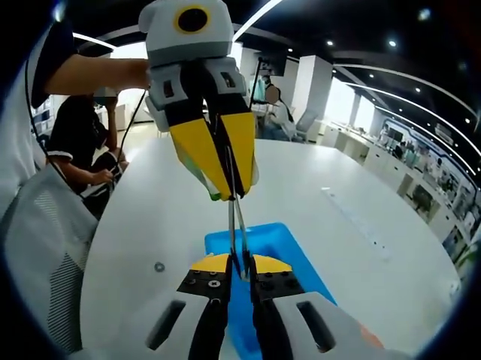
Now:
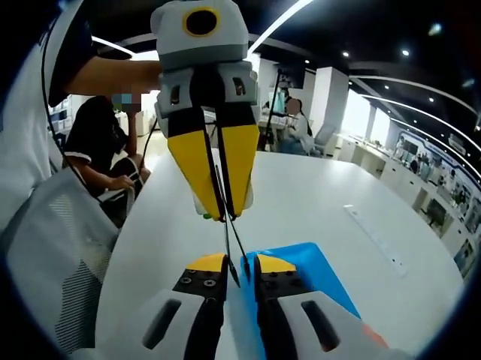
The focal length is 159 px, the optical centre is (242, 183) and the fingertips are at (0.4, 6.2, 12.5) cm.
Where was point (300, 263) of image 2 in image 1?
[268, 244]
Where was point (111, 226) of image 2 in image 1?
[92, 220]
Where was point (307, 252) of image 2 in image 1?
[276, 233]
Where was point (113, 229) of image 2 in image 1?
[93, 222]
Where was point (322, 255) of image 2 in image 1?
[291, 235]
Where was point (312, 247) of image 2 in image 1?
[280, 228]
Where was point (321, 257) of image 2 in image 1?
[290, 238]
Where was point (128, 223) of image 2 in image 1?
[106, 213]
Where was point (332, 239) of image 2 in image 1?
[307, 221]
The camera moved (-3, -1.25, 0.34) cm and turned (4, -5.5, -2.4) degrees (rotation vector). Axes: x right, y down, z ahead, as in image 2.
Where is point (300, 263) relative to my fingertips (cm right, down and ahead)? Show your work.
Same point in image 1: (268, 244)
Lens distortion: too large to triangulate
Estimated depth ≈ 22.7 cm
Right of the camera ≈ 9.6 cm
Down from the camera ≈ 13.2 cm
From the fingertips = (right, down, depth) - fingertips = (9.6, 13.2, 22.7) - (0.4, 6.2, 12.5) = (9.2, 7.0, 10.2) cm
Between the fingers? no
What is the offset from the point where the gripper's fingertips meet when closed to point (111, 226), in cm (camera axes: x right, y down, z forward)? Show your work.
Same point in image 1: (92, 220)
Lens distortion: too large to triangulate
Estimated depth ≈ 21.5 cm
Right of the camera ≈ -24.4 cm
Down from the camera ≈ 8.1 cm
From the fingertips = (right, down, depth) - fingertips = (-24.4, 8.1, 21.5) - (0.4, 6.2, 12.5) = (-24.8, 1.9, 9.0) cm
Between the fingers? no
